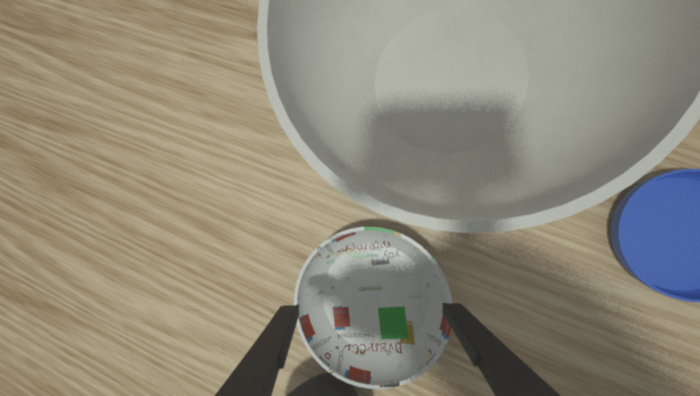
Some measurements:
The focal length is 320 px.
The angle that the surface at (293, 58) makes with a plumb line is 12°.
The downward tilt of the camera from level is 79°.
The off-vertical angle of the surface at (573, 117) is 44°.
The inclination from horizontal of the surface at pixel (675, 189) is 0°.
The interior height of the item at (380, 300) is 1.9 cm.
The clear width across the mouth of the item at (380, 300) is 7.8 cm.
